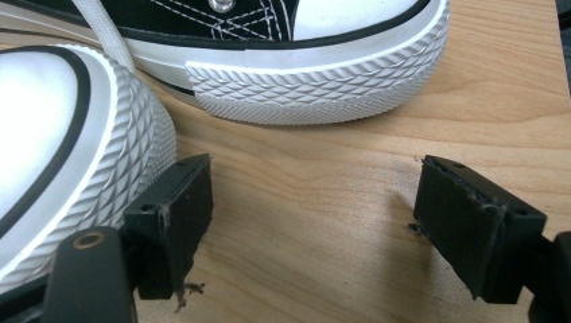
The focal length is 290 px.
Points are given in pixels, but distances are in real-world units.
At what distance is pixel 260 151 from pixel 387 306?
2.82 inches

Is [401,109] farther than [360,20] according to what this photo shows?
Yes

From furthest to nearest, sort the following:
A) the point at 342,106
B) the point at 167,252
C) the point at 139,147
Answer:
1. the point at 342,106
2. the point at 139,147
3. the point at 167,252

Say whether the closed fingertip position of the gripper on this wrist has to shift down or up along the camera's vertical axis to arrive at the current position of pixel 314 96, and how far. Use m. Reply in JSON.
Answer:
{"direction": "up", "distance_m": 0.029}

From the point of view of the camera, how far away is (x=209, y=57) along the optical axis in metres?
0.099

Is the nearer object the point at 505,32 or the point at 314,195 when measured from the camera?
the point at 314,195

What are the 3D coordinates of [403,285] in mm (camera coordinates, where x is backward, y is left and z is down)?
(-96, -39, 41)

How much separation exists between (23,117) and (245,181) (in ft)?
0.224

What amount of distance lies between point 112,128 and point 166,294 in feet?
0.145

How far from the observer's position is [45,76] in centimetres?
8.0

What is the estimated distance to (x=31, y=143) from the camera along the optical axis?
0.236 ft

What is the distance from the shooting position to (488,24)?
0.505 feet

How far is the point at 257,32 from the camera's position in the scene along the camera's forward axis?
9.7 centimetres

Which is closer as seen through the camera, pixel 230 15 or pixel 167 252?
pixel 167 252

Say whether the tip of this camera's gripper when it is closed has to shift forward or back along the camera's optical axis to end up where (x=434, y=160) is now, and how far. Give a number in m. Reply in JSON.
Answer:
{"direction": "back", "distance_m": 0.027}

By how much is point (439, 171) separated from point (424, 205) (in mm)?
13

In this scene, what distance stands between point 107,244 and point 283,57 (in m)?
0.071

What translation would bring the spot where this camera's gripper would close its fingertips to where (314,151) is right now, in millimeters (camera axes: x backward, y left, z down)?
(-7, -3, -11)

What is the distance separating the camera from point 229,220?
0.108 metres

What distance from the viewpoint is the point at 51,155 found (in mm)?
71

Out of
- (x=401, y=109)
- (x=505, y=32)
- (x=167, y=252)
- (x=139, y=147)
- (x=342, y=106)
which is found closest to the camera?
(x=167, y=252)

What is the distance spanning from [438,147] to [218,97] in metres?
0.090

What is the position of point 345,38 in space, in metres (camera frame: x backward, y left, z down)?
(-0.089, -0.018, -0.037)

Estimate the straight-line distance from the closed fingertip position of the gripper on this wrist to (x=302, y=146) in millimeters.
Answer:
16

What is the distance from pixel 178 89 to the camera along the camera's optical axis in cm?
11.9

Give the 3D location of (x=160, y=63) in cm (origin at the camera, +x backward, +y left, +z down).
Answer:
(-10.7, 4.5, -3.6)

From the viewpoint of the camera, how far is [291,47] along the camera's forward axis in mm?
92
